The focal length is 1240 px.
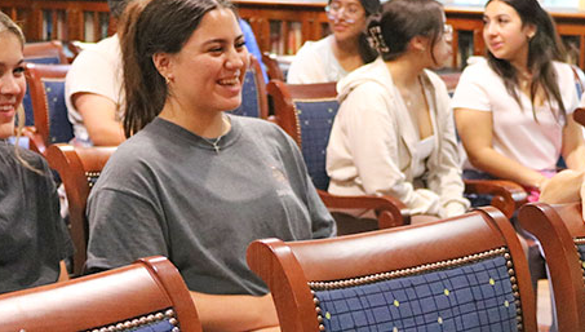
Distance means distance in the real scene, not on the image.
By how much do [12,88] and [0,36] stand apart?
4.2 inches

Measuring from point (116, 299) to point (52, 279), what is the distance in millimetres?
1095

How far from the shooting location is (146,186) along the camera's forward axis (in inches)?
96.3

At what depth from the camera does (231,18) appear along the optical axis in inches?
106

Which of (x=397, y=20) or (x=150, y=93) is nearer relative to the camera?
(x=150, y=93)

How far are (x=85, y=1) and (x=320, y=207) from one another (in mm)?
6612

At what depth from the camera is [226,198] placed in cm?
252

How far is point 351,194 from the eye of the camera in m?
3.97

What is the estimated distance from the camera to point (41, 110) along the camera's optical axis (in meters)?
4.67

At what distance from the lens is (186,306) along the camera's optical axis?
1.50 m

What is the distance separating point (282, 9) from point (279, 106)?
4.14 metres

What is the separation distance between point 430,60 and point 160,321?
2817 mm

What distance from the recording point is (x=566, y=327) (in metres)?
1.92

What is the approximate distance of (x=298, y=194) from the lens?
107 inches

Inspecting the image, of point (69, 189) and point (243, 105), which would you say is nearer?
point (69, 189)

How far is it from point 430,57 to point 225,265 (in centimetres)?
186

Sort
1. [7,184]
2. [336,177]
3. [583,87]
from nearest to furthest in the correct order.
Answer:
1. [7,184]
2. [336,177]
3. [583,87]

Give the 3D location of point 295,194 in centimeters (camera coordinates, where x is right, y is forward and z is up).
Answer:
(1, 267, -6)

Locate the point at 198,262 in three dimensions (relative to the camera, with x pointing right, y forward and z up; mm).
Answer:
(-188, 2484, -193)

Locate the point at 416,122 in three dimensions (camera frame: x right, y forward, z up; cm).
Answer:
(42, 418, 15)

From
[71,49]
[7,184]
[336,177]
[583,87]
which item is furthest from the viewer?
[71,49]

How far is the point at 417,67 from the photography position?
4184 millimetres

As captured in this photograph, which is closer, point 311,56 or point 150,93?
point 150,93
